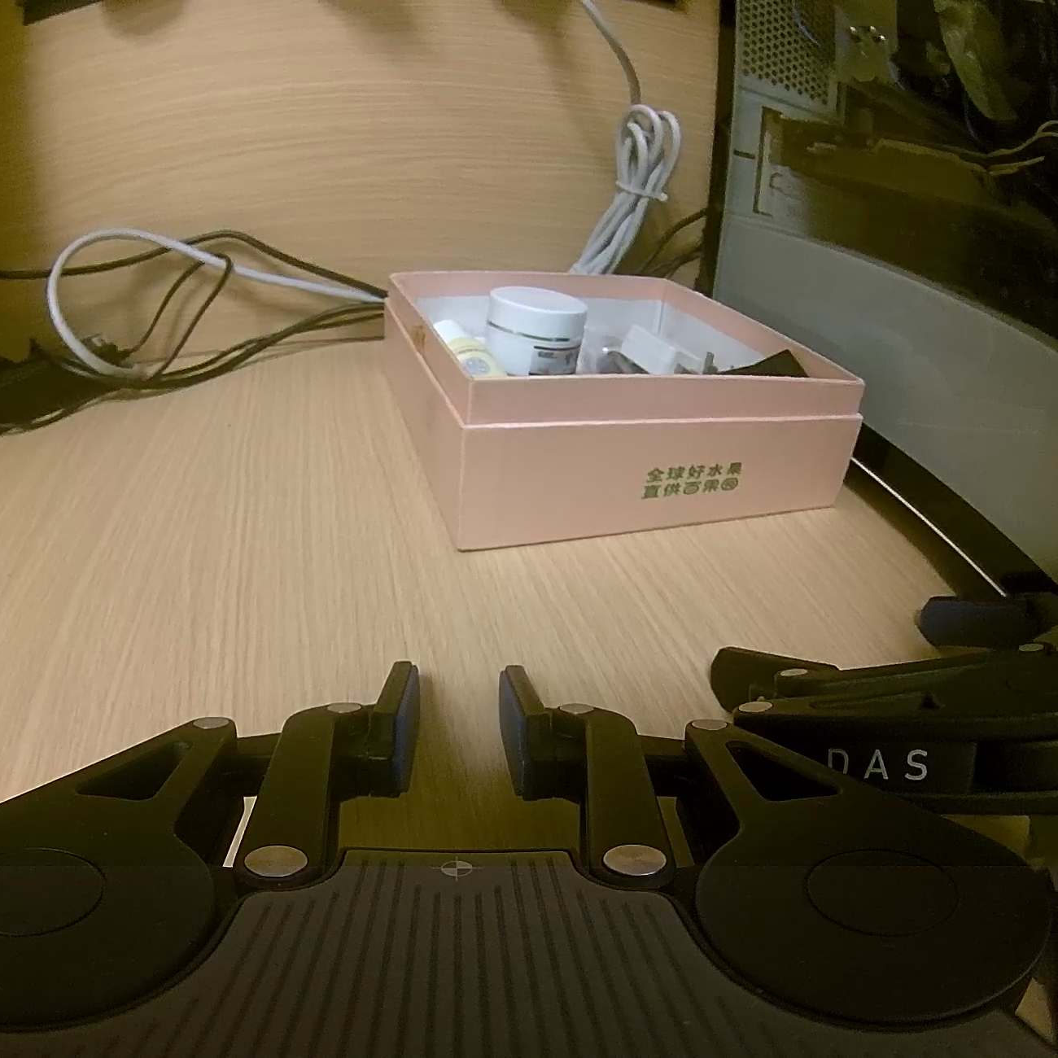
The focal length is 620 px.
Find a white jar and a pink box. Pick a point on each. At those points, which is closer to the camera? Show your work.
White jar: pixel (535, 328), depth ≈ 30.0 cm
Pink box: pixel (526, 461), depth ≈ 21.6 cm
Compare the depths: 21.6 < 30.0
Closer to the camera: pink box
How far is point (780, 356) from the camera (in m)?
0.278
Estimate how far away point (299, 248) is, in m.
0.393
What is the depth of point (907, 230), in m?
0.237
